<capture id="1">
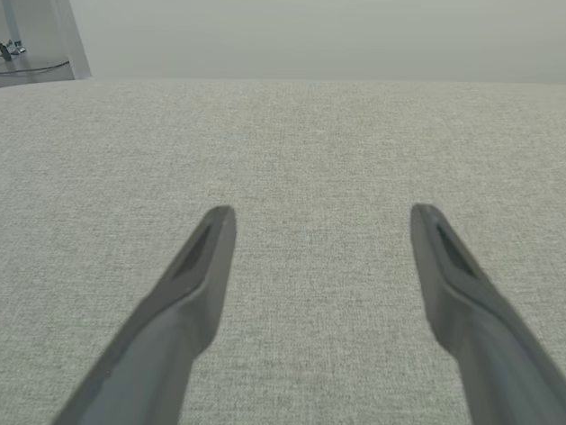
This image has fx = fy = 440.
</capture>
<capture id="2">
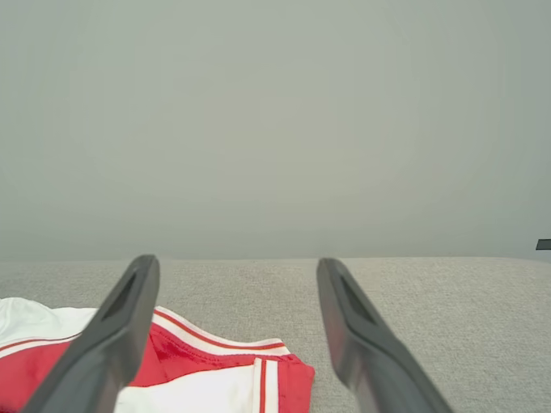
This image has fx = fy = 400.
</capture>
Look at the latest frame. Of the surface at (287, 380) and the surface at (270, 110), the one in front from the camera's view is the surface at (287, 380).
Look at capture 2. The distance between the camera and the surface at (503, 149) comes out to 65 cm.
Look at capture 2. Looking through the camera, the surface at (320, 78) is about 61 cm away.
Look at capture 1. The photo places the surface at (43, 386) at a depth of 18 cm.
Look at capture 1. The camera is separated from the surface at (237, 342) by 19 cm.
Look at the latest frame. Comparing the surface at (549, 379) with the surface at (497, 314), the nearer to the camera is the surface at (549, 379).
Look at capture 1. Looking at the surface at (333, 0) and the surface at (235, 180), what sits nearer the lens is the surface at (235, 180).
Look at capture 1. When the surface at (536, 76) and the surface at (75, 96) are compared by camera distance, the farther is the surface at (536, 76).
